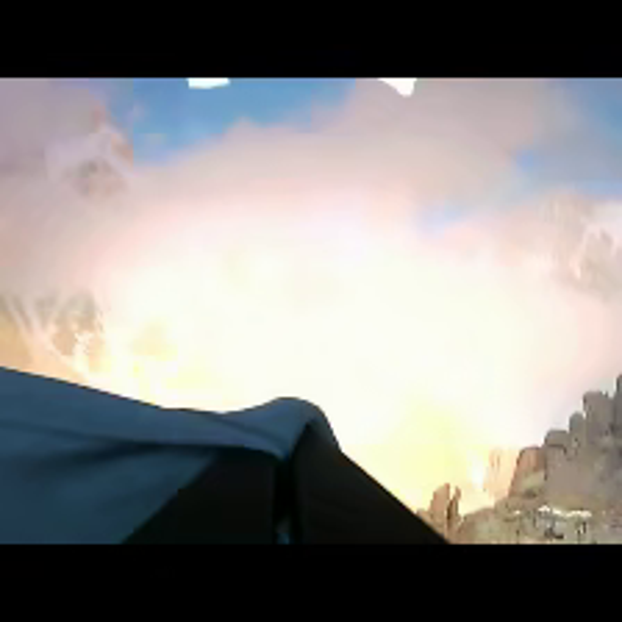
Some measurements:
If I'm looking through this camera, how far away is point column 367, row 526 in centimetres?
Answer: 10.4
How far does point column 331, row 512 lie from the point of view of this shot in centimetres?
Answer: 11.0
Measure how far point column 354, row 526 and point column 245, row 523 are from each other. Report lengths in centimetres.
Answer: 1.8
How far away from the viewer does point column 345, row 526 sit in centimetres?
Answer: 10.5
Can you tell how far point column 245, row 523 is from the camera in centimetres?
Answer: 10.8
